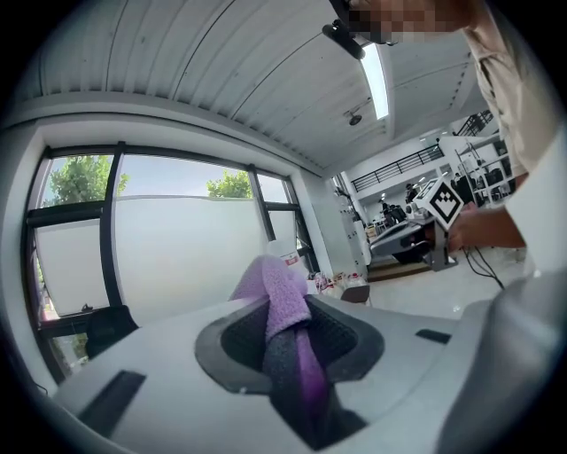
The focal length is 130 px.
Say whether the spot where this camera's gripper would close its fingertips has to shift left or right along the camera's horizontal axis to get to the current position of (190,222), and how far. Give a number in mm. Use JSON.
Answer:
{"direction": "left", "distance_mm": 982}

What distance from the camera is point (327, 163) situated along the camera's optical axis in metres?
3.434

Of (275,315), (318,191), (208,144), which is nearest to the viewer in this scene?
(275,315)

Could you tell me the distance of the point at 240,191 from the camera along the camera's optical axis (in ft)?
6.089

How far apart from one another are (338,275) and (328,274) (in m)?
0.694

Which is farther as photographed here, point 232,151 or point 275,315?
point 232,151

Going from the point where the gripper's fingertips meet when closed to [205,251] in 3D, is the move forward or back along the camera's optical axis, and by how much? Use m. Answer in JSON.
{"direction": "forward", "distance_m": 1.129}

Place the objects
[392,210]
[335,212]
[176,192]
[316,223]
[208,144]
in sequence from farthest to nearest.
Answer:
[392,210]
[316,223]
[335,212]
[208,144]
[176,192]

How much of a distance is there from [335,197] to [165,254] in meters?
2.502

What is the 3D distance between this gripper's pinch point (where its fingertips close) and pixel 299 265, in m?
1.209

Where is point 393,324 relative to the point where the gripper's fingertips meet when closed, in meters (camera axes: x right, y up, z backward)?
(0.048, 0.003, 0.063)

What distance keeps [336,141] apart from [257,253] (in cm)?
274.8

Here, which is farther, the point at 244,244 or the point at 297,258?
the point at 244,244

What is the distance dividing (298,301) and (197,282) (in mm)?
1387

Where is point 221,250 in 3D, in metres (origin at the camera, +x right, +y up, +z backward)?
(-0.699, -0.274, -1.372)

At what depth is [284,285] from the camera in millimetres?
99

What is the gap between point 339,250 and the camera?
220.3cm

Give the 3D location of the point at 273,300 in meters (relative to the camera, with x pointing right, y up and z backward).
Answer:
(-0.009, -0.056, -0.093)

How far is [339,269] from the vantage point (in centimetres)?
221.3

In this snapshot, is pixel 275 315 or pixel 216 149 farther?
pixel 216 149

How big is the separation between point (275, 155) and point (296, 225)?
134.2cm

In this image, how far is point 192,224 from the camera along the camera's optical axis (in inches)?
47.91

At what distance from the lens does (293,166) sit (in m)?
2.542

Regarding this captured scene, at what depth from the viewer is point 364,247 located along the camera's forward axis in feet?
8.954

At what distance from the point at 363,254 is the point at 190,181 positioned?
3300 mm

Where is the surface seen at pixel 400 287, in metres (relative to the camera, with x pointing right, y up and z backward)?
(1.983, -1.062, -1.723)

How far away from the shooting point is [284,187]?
9.090ft
